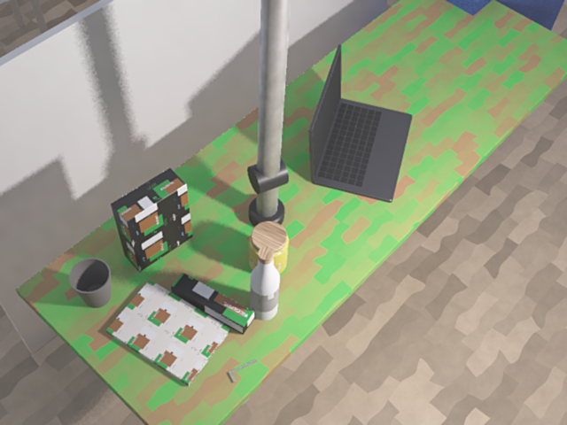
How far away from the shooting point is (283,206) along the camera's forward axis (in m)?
1.675

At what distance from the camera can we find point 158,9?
1.640 meters

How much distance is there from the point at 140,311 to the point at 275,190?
0.397 m

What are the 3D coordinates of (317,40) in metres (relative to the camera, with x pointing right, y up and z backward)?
(0.112, 0.566, -2.313)

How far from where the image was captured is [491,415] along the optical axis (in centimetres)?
206.7

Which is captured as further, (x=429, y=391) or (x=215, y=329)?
(x=429, y=391)

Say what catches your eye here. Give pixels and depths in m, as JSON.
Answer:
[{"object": "box", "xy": [153, 219], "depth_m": 1.488}, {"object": "book", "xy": [168, 332], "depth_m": 1.498}]

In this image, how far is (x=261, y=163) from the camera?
149.6 centimetres

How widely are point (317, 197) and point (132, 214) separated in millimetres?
495

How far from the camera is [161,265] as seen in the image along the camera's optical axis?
1.607 m

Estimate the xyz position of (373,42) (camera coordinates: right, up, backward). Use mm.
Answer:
(264, 498, -2066)

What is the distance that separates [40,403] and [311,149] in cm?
110.7

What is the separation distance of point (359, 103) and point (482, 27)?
52.0cm

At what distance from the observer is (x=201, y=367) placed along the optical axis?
57.79 inches

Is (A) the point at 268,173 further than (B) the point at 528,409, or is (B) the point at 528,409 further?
(B) the point at 528,409

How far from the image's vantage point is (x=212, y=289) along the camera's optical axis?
1537mm

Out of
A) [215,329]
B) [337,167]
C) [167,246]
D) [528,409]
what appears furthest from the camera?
[528,409]

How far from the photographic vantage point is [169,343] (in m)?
1.484
